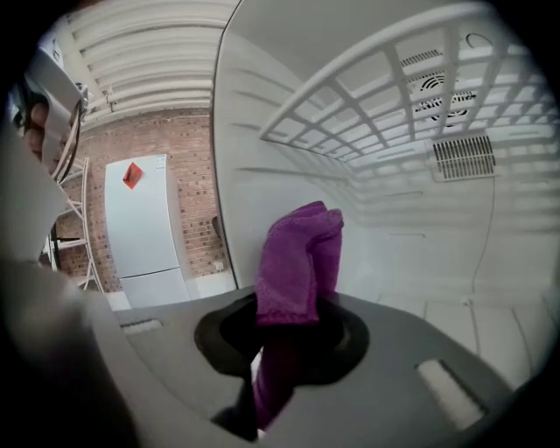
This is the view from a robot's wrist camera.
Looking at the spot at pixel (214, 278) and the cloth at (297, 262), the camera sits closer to the cloth at (297, 262).
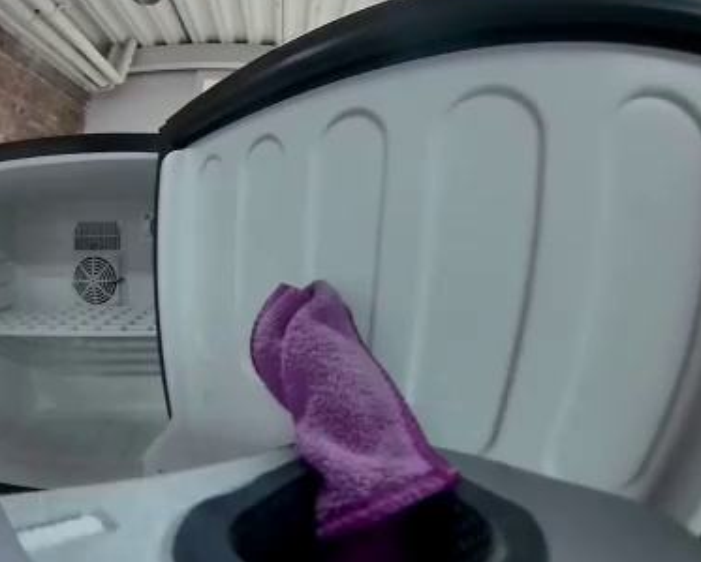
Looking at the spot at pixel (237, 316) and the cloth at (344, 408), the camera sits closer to the cloth at (344, 408).
